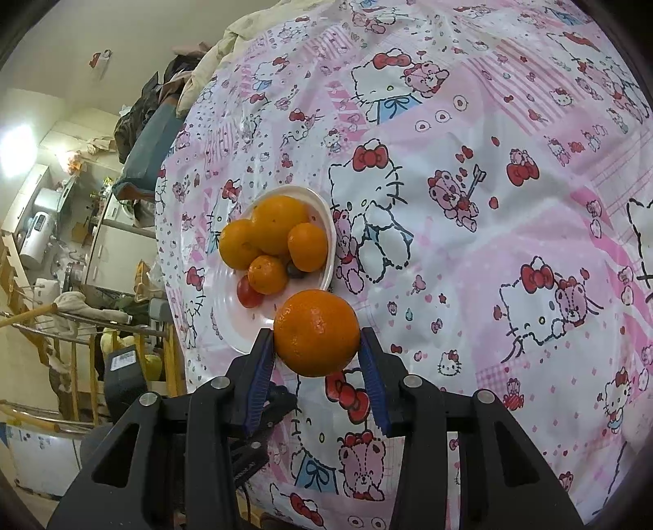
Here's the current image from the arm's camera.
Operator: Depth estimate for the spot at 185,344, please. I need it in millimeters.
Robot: 376mm
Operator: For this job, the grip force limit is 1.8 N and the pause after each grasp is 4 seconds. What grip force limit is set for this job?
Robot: The grip force limit is set to 1.8 N.
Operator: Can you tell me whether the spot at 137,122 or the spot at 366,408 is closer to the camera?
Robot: the spot at 366,408
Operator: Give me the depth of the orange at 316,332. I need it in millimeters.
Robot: 108mm
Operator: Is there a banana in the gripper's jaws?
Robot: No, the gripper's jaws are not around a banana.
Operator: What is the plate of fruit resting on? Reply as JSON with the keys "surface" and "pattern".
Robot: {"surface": "cloth-covered table", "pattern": "pink and white cartoon characters"}
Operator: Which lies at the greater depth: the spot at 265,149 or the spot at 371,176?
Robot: the spot at 265,149
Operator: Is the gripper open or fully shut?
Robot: Partly open
